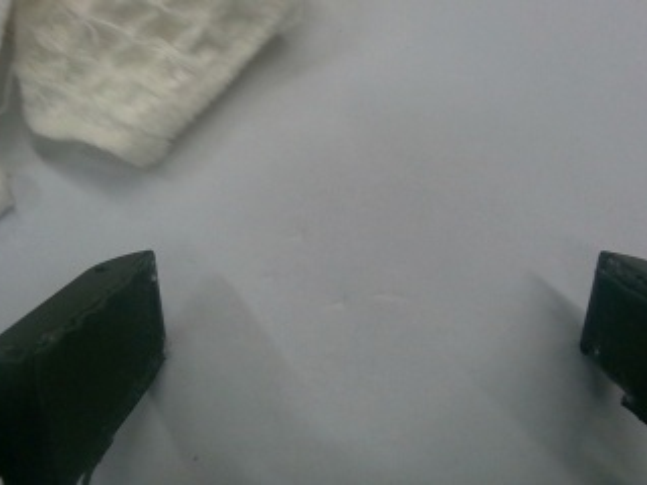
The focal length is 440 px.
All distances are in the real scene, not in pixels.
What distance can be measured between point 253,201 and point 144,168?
0.032 meters

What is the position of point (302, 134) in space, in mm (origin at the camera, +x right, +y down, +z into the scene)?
(-6, -30, 123)

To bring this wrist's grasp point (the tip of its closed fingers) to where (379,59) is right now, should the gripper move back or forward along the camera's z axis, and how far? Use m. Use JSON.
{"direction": "forward", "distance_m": 0.023}

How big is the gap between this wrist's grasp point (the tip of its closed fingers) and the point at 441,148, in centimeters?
3.9

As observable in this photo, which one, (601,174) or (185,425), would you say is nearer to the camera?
(185,425)

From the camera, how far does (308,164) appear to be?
118 mm

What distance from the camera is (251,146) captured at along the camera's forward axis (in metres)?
0.121

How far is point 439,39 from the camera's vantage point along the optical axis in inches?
5.49

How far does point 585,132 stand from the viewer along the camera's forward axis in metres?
0.122

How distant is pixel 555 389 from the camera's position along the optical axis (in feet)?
0.301

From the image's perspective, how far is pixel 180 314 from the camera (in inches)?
3.96

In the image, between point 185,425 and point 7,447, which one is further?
point 185,425

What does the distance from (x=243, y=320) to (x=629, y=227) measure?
3.86 inches

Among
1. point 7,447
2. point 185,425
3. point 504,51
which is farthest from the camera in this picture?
point 504,51

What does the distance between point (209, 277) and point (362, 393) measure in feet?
0.144

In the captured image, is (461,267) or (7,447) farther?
(461,267)

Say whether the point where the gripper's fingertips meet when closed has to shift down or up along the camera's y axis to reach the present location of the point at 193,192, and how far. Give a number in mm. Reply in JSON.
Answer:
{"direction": "up", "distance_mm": 19}

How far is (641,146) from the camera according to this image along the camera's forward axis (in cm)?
12.0

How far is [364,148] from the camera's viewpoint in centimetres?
12.0

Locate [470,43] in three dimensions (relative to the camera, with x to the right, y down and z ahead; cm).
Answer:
(4.7, -6.3, 13.8)

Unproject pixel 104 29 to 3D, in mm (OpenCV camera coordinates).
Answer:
(-62, -60, 124)

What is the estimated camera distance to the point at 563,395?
0.091 meters

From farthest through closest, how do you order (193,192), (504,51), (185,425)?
1. (504,51)
2. (193,192)
3. (185,425)

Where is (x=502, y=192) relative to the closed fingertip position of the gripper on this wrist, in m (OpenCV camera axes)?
(0.035, -0.019, 0.001)

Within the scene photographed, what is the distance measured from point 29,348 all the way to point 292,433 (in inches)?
2.05

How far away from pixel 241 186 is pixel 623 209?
3.90 inches

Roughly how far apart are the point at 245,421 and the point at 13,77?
123 millimetres
